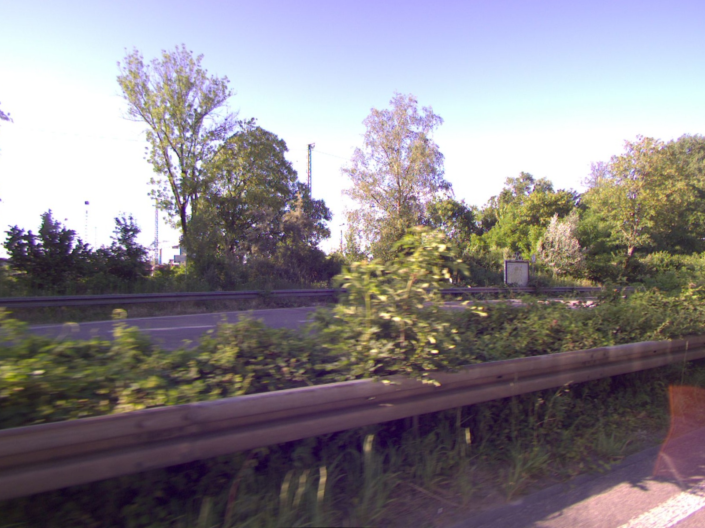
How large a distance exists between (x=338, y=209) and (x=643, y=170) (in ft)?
96.1

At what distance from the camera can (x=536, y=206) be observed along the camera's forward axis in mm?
53015

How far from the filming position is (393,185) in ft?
90.2

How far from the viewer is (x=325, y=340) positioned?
11.1 ft

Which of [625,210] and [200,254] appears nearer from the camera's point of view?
[200,254]

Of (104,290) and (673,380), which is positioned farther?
(104,290)

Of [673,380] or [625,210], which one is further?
[625,210]

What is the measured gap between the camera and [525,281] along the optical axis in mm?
30148

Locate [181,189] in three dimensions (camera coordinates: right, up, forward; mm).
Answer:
(-12965, 5425, 32249)

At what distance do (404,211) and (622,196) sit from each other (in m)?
22.8

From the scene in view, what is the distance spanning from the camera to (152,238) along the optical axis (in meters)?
18.4

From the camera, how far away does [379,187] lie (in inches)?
1103

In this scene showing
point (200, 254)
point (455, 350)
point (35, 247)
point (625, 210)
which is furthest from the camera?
point (625, 210)

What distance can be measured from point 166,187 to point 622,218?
40218 mm

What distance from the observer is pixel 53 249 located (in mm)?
15836

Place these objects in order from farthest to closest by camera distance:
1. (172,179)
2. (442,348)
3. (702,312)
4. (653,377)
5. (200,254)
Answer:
(172,179)
(200,254)
(702,312)
(653,377)
(442,348)

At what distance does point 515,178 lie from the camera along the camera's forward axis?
219 feet

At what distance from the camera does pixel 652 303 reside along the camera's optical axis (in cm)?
597

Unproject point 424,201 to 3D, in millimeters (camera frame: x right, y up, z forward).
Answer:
(4351, 3630, 26594)

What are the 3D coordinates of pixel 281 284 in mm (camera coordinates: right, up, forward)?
(-3545, -961, 21301)

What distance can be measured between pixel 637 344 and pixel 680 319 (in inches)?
32.2

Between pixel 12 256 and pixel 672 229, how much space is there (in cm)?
9491

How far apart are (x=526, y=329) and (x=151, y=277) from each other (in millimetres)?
16877
